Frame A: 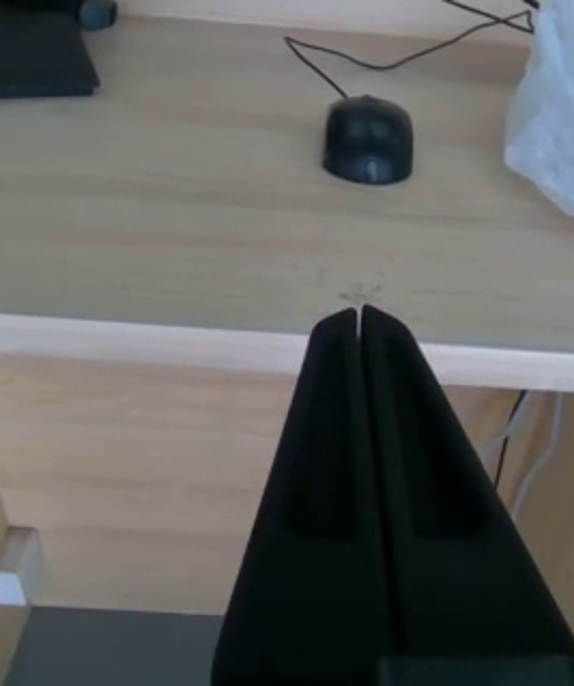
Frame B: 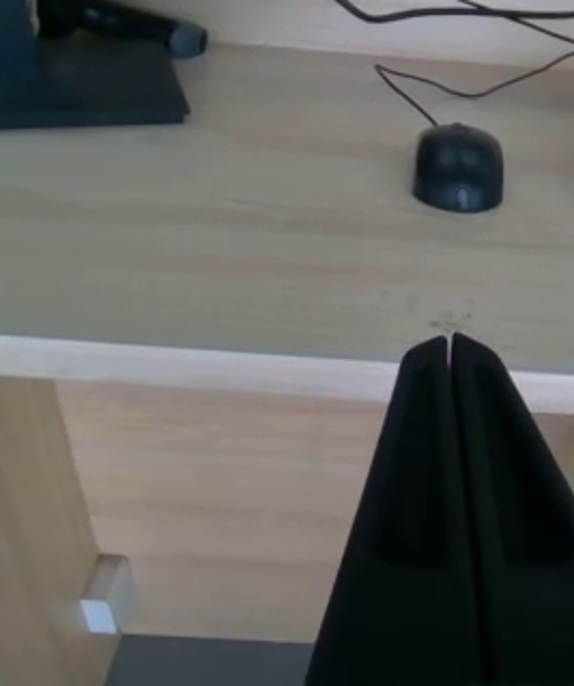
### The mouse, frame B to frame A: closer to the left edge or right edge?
left edge

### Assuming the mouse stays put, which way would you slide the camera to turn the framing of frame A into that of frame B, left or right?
left

